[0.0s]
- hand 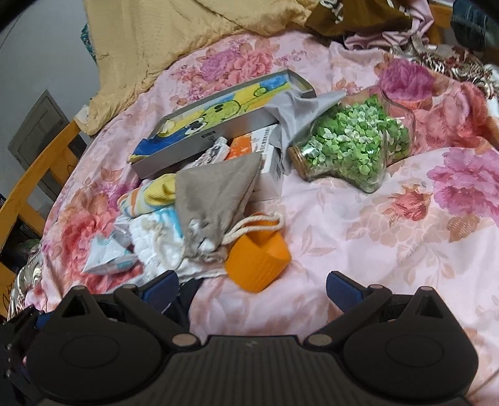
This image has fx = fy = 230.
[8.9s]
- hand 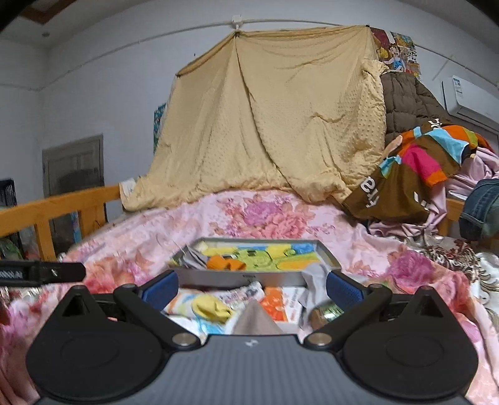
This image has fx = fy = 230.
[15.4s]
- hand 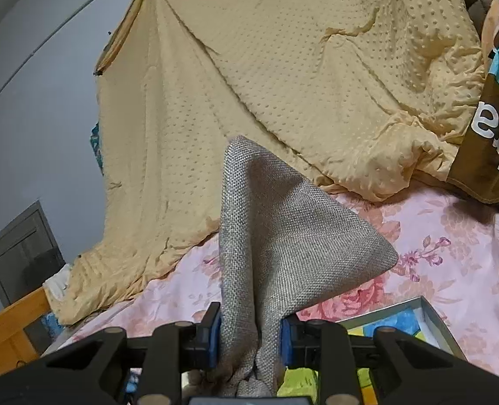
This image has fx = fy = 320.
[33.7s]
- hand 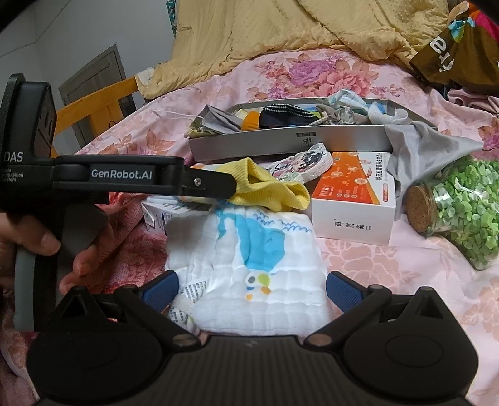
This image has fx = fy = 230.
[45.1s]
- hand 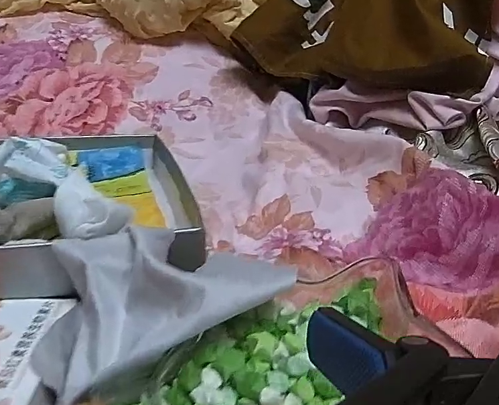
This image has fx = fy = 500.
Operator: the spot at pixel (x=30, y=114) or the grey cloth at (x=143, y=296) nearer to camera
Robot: The grey cloth at (x=143, y=296)
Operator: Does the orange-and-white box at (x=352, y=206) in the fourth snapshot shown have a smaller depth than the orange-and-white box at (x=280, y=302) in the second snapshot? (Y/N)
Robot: Y
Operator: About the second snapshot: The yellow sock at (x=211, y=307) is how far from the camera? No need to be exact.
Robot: 289 millimeters
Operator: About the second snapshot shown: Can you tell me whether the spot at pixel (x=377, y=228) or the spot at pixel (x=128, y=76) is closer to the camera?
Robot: The spot at pixel (x=377, y=228)
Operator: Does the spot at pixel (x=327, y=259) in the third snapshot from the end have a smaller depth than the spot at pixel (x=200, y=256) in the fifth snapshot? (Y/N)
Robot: Y
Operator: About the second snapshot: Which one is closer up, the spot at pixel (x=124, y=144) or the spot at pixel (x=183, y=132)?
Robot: The spot at pixel (x=183, y=132)
